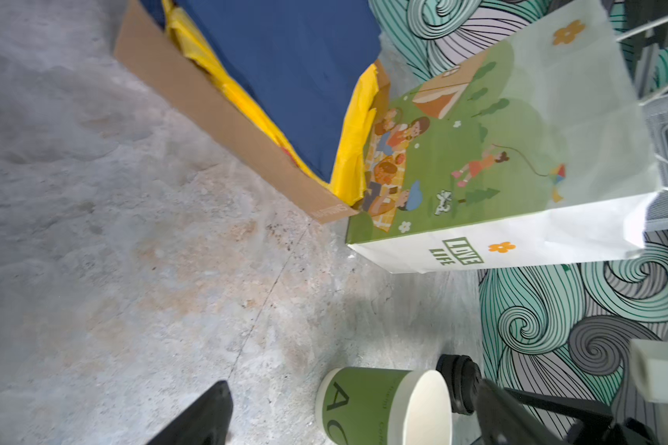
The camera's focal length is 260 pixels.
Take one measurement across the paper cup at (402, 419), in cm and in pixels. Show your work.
Physical size ≈ 12.8 cm
Edge pixels: (315, 416), (451, 421)
Size in the image = √((451 - 315)² + (421 - 416)²) = 136 px
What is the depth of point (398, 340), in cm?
39.5
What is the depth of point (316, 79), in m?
0.264
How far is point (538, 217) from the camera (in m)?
0.214
